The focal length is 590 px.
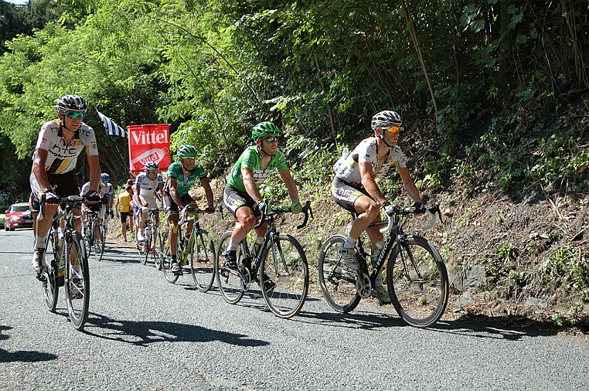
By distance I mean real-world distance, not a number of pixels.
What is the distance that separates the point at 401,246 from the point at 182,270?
4258 millimetres

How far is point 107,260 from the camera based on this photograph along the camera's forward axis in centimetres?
1269

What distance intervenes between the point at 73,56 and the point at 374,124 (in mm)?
25965

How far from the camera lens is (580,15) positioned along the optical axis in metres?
8.16

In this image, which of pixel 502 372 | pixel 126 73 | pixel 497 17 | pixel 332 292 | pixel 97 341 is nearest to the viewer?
pixel 502 372

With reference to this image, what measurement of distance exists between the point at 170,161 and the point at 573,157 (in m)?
11.8

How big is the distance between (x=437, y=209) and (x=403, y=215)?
292 centimetres

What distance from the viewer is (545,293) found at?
6102 mm

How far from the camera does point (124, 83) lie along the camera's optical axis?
84.8 feet

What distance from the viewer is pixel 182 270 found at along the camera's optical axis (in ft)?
30.0

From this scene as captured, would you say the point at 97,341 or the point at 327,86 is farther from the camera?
the point at 327,86

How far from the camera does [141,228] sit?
471 inches

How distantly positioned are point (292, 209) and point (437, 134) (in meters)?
4.49

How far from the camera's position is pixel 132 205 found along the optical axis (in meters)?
15.5

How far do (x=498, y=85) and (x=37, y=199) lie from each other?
7.10m

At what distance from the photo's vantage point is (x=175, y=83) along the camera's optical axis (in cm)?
1703

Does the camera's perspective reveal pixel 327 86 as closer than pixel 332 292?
No

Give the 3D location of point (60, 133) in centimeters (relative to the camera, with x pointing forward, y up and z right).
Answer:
(621, 66, -248)

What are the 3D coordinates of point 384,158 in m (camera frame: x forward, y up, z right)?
(6.51, 0.41, 1.00)

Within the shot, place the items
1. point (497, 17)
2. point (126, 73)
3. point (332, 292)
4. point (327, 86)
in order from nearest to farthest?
1. point (332, 292)
2. point (497, 17)
3. point (327, 86)
4. point (126, 73)

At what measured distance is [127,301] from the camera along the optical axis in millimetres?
7422

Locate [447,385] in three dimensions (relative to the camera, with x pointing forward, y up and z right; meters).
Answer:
(4.23, -1.38, 1.10)

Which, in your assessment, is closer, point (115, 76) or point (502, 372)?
point (502, 372)
